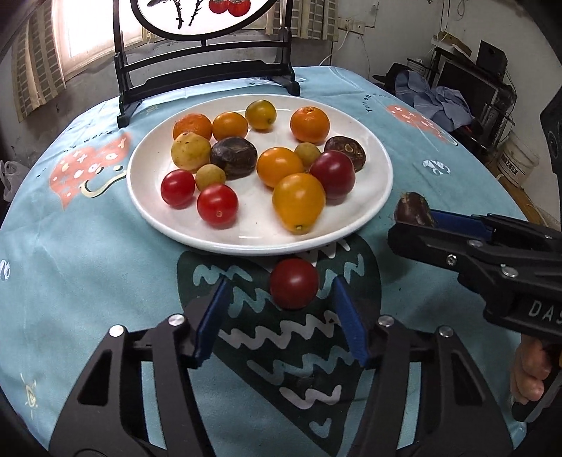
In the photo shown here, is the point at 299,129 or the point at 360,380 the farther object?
the point at 299,129

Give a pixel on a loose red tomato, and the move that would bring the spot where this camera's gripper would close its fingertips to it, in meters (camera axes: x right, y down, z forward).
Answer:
[294, 288], offset (0.007, 0.002, -0.014)

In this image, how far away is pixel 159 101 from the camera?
0.34 m

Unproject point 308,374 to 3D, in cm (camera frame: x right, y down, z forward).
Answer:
(1.6, 8.8, 10.3)

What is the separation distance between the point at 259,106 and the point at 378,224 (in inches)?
7.30

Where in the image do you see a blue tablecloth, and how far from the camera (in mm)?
(105, 281), 121 mm

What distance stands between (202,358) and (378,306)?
12.0cm

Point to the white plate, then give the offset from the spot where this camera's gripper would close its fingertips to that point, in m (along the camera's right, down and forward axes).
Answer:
(379,196), offset (0.074, -0.054, 0.019)

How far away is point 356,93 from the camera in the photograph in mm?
388

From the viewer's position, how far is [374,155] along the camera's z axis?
0.656 feet

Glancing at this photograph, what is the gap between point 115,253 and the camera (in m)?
0.14

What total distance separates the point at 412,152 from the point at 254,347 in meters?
0.29

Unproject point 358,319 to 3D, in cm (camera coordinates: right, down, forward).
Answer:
(3.1, 3.9, 7.7)

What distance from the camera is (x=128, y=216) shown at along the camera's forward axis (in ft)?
0.52

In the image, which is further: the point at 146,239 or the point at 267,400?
the point at 146,239

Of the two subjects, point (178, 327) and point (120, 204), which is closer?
point (178, 327)

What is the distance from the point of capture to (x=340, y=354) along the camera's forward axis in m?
0.11

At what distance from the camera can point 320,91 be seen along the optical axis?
383 millimetres

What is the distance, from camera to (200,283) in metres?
0.13

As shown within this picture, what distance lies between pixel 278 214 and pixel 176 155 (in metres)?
0.11
